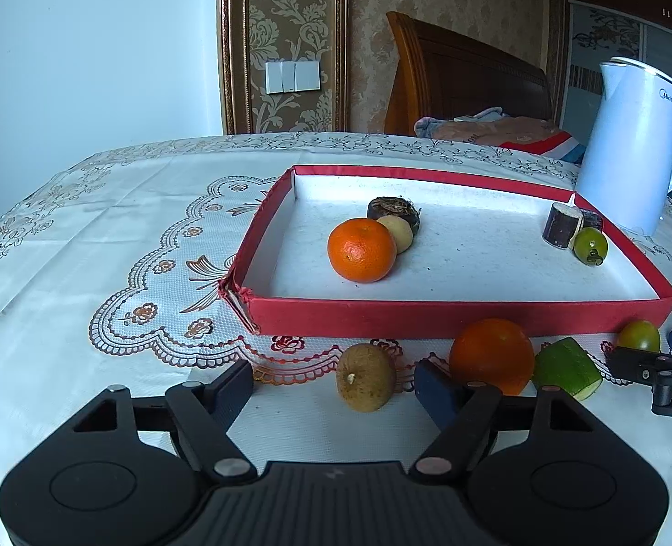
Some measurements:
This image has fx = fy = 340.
the point at (286, 326) camera range (millimetres) ... 170
the point at (371, 119) depth (from camera) (millimetres) ... 1144
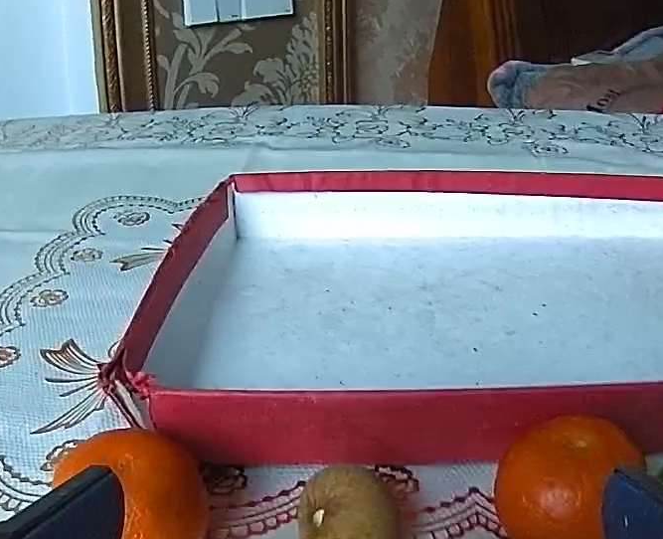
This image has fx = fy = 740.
the point at (480, 99) camera range (millimetres) ... 1239
the point at (271, 336) depth (from camera) (millimetres) ... 296
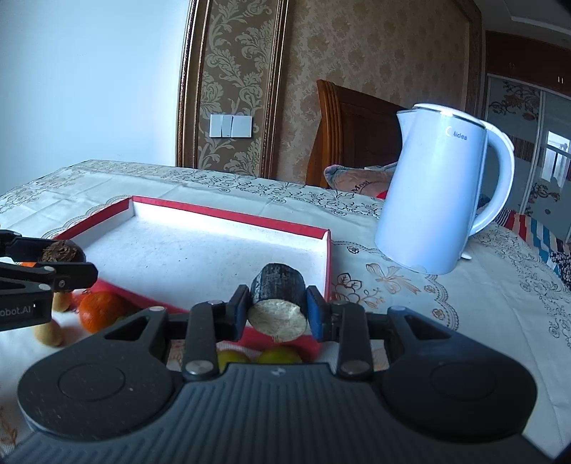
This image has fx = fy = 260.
the point at (395, 77) camera range (millimetres) ... 1377
the point at (133, 28) depth (from camera) (millimetres) ... 669
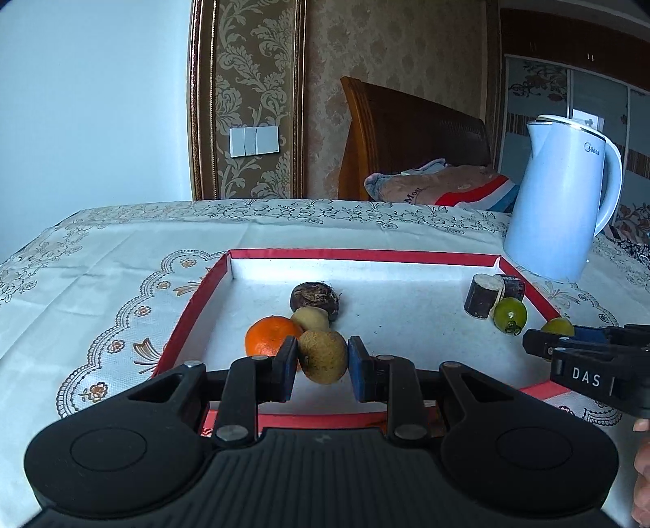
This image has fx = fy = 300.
the point at (225, 138) camera range (millimetres) ... 796
the point at (324, 297) depth (from camera) (millimetres) ... 255
